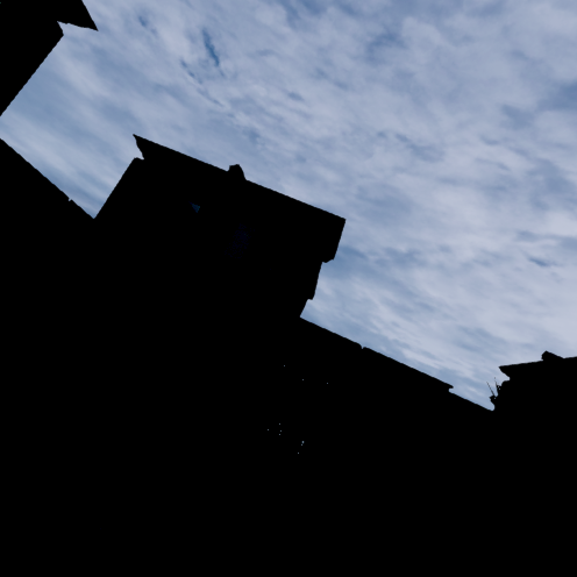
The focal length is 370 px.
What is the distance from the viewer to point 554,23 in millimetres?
75386

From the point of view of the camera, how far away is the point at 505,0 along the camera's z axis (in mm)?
76523

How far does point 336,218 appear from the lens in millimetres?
17848

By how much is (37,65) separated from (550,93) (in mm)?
97715

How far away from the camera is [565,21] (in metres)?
74.7

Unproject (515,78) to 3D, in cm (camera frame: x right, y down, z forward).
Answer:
(4813, -4498, 7960)

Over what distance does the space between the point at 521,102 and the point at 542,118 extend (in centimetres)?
538

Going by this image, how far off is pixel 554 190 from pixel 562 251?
1328 cm

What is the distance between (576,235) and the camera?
79.7 meters

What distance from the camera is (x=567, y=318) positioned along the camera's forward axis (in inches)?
3146

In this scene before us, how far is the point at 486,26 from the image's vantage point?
7871 cm

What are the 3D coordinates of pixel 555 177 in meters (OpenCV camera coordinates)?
(56.66, -24.02, 80.45)

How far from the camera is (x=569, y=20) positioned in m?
74.5

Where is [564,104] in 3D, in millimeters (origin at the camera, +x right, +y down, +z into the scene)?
(57166, -38634, 78167)

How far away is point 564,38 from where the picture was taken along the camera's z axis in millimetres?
75568

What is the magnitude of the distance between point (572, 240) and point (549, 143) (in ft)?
69.2
